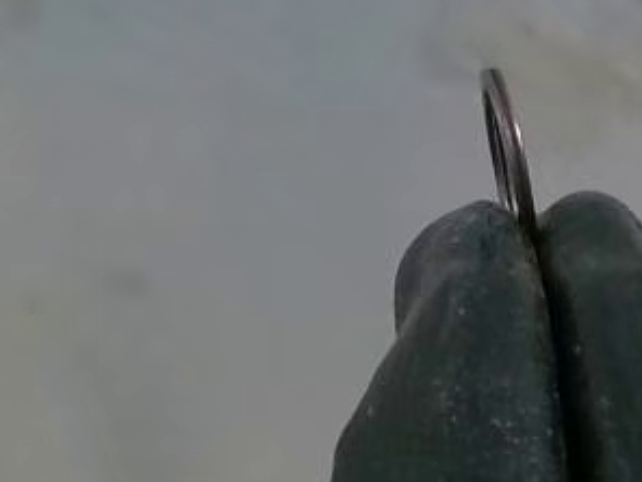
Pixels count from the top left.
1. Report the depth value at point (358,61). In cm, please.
40.1
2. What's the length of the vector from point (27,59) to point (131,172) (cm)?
7.7
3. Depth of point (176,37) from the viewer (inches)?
17.0
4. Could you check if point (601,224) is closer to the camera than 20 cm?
yes
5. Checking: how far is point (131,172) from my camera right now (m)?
0.482
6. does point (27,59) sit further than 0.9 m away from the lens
no
